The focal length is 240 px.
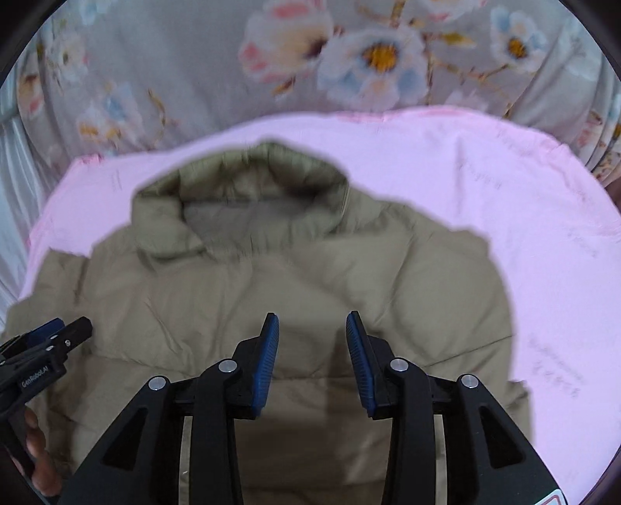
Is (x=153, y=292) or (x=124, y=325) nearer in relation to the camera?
(x=124, y=325)

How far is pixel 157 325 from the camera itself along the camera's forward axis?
0.495ft

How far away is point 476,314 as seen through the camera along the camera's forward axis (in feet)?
0.40

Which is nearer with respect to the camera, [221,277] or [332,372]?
[332,372]

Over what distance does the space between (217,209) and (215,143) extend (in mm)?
238

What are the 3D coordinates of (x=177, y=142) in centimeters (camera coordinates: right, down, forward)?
(-32.5, -28.4, 46.2)

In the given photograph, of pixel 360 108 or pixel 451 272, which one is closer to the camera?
pixel 451 272

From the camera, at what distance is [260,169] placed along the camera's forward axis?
244 mm

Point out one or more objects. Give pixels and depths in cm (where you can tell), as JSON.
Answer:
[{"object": "jacket", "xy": [272, 288], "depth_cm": 16.1}, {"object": "pink sheet", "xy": [524, 241]}, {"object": "hood", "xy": [248, 194], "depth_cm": 26.7}]

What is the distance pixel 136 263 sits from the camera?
0.676 feet

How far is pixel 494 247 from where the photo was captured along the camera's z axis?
0.647 feet

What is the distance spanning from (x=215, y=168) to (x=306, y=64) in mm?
293

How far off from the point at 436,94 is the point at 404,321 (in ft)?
1.58

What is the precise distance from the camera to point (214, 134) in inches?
17.73

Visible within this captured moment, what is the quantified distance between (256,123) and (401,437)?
50.8 centimetres

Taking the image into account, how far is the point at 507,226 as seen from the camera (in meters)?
0.21

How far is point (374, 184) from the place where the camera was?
0.27 meters

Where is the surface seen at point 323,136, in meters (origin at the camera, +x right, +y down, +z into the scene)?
(0.019, -0.201, 0.355)
